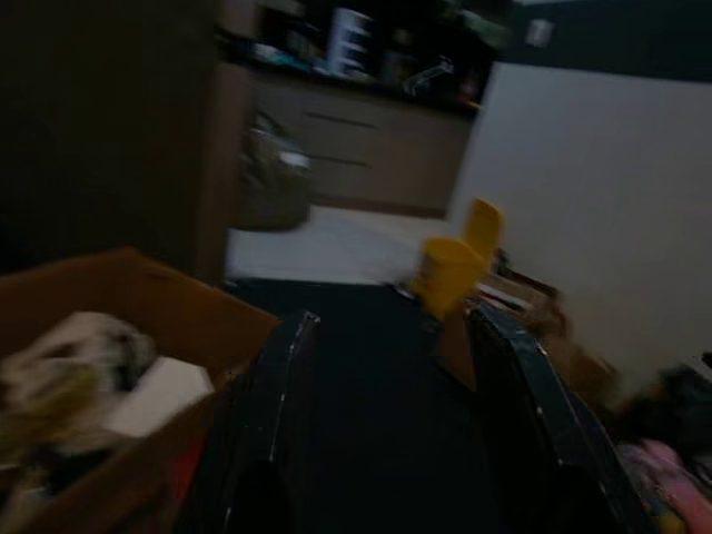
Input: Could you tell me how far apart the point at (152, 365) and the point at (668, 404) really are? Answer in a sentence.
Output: The distance is about 1005 mm.
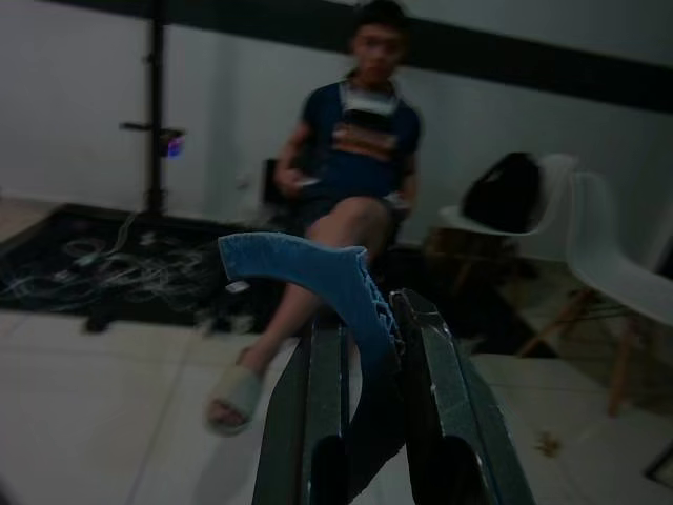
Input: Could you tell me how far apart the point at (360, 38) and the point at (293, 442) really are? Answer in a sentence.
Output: The distance is about 1297 mm.
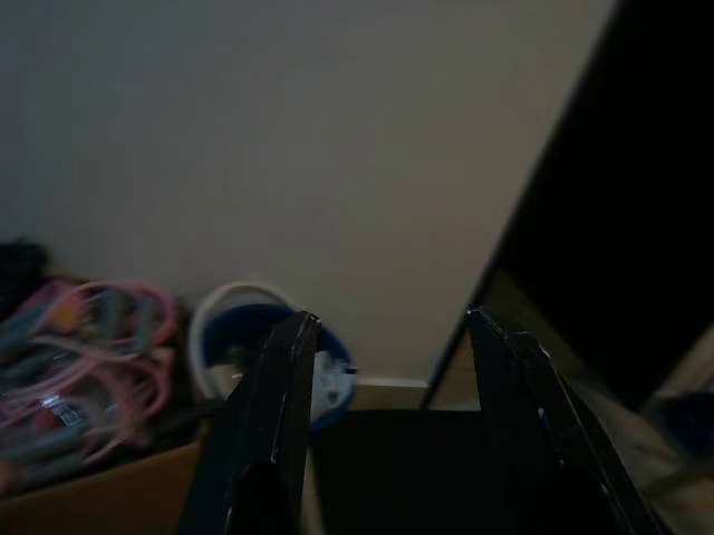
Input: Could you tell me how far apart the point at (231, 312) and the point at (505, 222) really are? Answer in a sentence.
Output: The distance is about 585 mm.
